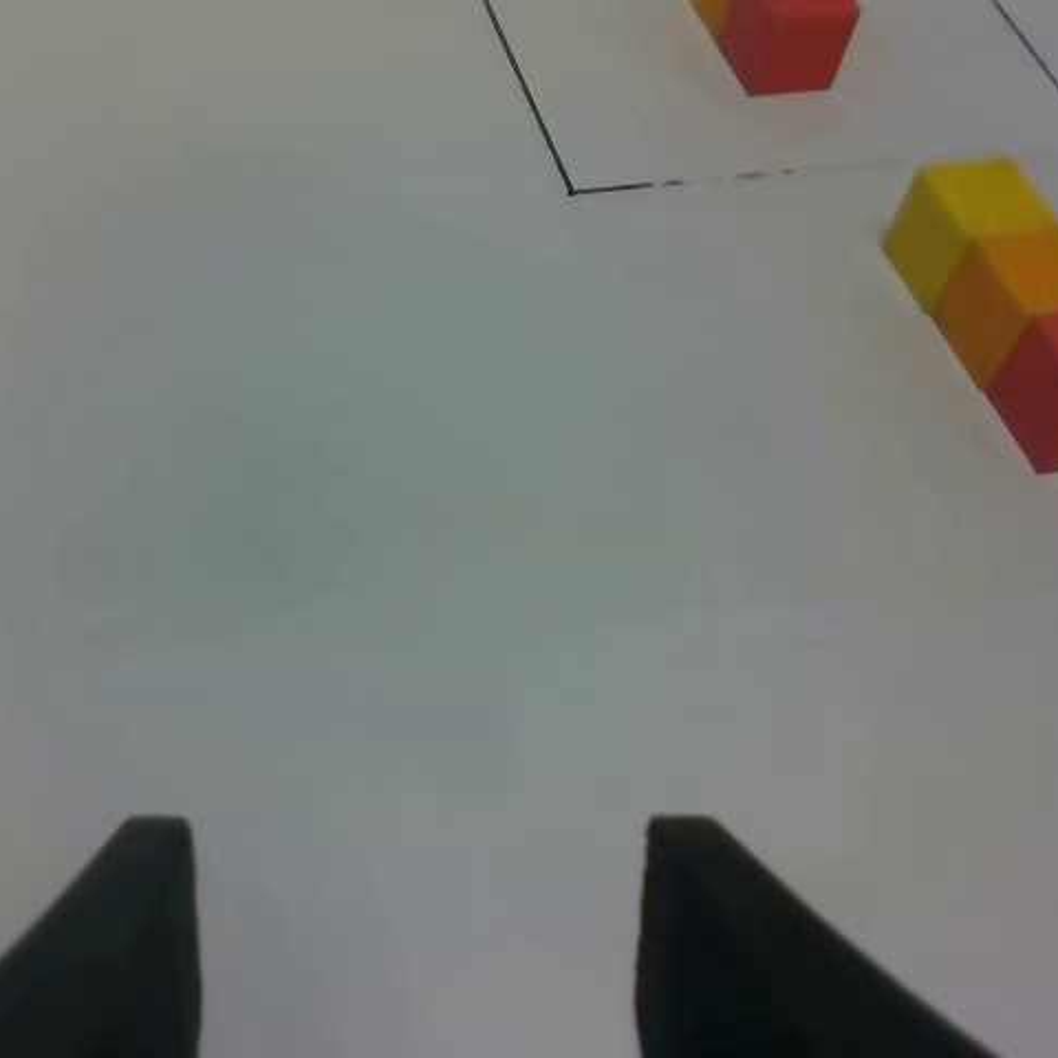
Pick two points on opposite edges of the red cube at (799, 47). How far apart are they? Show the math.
Physical span ~ 5.4 cm
Endpoints: (721, 47), (845, 47)
Span in pixels = 845 - 721 = 124 px
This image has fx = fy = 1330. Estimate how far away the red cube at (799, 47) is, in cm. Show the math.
Distance from the camera = focal length * physical span / span in pixels = 1330 * 5.4 / 124 = 57.9 cm
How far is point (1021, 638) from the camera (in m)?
0.42
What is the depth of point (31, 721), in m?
0.37
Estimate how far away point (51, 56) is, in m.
0.57
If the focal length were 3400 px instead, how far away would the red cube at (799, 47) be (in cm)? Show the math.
Distance from the camera = focal length * physical span / span in pixels = 3400 * 5.4 / 124 = 148.1 cm
